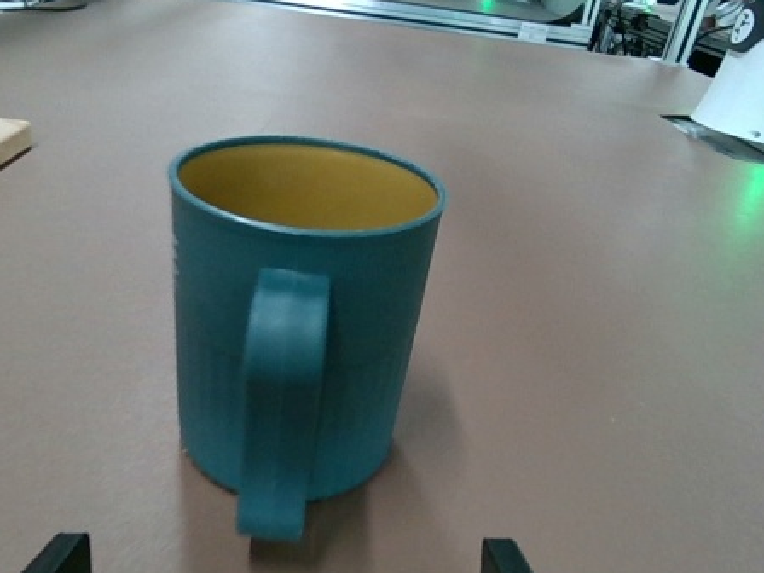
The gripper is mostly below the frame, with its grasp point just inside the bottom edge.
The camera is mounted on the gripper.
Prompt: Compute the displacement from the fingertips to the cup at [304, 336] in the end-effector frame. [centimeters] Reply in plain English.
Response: 0 cm right, 5 cm up and 1 cm back, relative to the hand.

